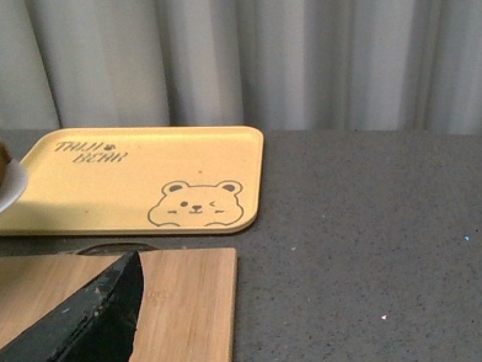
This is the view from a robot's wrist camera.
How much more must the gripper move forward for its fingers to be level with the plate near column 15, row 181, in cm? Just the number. 26.4
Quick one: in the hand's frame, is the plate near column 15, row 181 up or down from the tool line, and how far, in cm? down by 15.4
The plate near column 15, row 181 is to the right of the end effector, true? Nope
